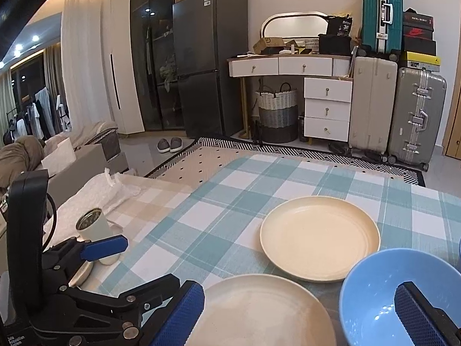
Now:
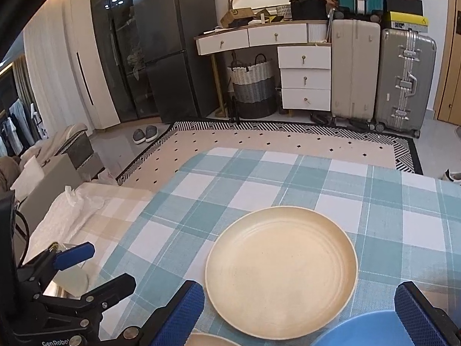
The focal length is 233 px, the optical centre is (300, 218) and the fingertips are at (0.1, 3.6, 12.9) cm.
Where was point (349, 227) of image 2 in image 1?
[372, 216]
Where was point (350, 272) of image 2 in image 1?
[374, 245]
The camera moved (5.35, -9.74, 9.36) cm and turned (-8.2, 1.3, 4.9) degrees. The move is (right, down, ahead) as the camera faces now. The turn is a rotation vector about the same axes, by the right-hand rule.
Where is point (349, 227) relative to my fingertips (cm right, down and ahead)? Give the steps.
Match in image 1: (372, 216)
Lens distortion: small
Corrected for the turn = (372, 216) rotated by (8.2, -1.3, -4.9) degrees = (365, 177)
Parallax in y = 177 - 227 = -50 px
Pixels from centre = 177 - 218 = -41 px
Depth = (focal length * move down - pixels from centre * move ahead) / parallax = (233 * (-9.74) - (-41) * 9.36) / (-50) = (-2269.42 - (-383.76)) / (-50) = -1885.66 / (-50) = 37.7 cm
Right of the camera: about 8.1 cm
Down from the camera: about 1.6 cm
Offset = (right, down, depth) - fingertips = (8.1, 1.6, 37.7) - (0.1, 3.6, 12.9) = (8.0, -2.0, 24.8) cm
Between the fingers? no
